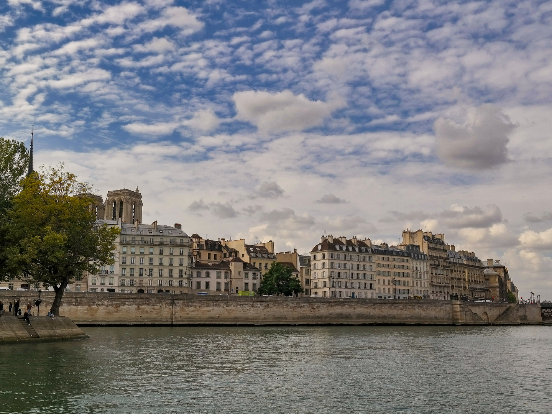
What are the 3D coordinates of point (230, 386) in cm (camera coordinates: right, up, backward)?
(-183, -717, -2371)

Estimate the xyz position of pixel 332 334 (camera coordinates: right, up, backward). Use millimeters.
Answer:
(6012, -13515, -63990)

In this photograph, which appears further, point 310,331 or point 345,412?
point 310,331

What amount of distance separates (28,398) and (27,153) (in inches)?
1491

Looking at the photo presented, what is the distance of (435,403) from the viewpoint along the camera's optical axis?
2168 cm

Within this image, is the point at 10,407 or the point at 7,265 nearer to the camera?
the point at 10,407

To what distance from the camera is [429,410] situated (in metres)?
20.3

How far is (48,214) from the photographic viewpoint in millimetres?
46244

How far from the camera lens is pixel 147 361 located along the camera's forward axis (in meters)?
31.9

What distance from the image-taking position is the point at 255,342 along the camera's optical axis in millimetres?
48838

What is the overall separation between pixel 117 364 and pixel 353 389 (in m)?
12.4

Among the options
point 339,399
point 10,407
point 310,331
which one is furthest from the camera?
point 310,331

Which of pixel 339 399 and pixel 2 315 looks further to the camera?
pixel 2 315

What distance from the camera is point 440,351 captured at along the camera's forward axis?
43183 millimetres

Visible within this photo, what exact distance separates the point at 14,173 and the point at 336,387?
37188 mm

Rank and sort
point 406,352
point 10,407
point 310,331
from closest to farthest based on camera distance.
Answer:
point 10,407, point 406,352, point 310,331

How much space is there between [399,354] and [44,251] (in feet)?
89.0

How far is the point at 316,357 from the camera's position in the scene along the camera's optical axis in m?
36.5

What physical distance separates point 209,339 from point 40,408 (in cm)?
3386

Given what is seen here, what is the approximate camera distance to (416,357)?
37894 mm

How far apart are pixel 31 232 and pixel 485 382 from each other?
33820mm

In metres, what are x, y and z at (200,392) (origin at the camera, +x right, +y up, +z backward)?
(-2.81, -6.89, -22.00)

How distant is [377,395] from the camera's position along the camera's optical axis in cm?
2294
